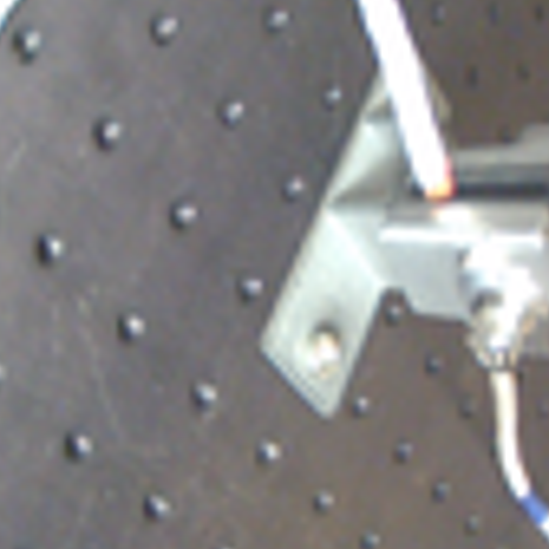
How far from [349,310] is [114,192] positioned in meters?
0.074

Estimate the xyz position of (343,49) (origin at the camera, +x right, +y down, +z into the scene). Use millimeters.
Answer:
(20, -48, 193)

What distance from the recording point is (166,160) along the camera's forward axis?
161 mm

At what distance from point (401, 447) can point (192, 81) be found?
0.112 metres

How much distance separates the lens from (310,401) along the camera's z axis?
0.191 m

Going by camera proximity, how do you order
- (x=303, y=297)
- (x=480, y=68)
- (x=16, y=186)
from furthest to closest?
(x=480, y=68), (x=303, y=297), (x=16, y=186)

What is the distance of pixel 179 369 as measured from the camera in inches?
6.53

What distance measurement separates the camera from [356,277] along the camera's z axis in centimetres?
19.5

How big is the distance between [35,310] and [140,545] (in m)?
0.050

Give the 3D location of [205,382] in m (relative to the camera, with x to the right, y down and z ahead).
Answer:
(-0.017, 0.020, 0.171)

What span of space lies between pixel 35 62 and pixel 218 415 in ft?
0.257

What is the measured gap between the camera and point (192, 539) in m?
0.170

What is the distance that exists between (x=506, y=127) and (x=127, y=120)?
0.487ft

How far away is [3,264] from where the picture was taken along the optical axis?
0.139m

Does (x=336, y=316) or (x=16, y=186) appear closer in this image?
(x=16, y=186)

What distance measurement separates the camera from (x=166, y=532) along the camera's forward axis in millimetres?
165

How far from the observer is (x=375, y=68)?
0.201 metres

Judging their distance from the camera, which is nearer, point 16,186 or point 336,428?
point 16,186

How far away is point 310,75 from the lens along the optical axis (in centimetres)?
18.6

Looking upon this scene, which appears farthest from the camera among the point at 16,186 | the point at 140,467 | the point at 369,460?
the point at 369,460

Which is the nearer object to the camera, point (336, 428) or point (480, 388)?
point (336, 428)

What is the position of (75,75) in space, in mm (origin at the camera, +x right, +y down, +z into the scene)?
(-44, -33, 147)
